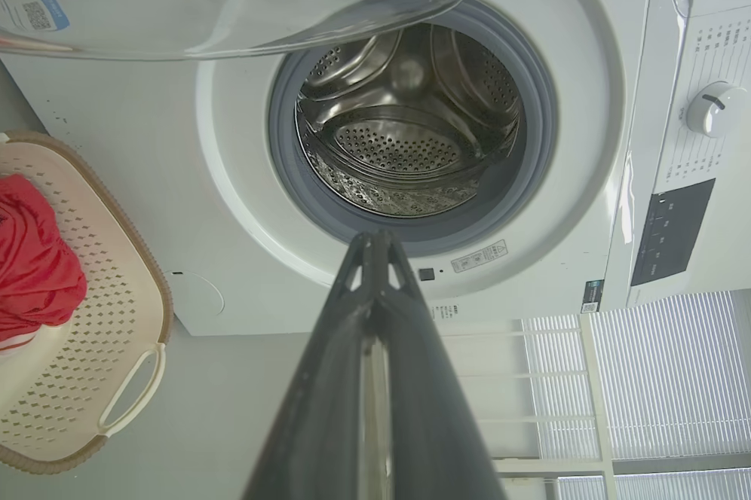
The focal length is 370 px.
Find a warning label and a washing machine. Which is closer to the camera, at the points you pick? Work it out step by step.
Warning label: pixel (496, 250), depth ≈ 53.0 cm
Washing machine: pixel (460, 129), depth ≈ 76.8 cm
Compare the depths: 53.0 < 76.8
Closer: warning label
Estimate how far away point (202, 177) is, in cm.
48.7
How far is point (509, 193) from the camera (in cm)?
47.6
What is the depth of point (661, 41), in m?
0.35
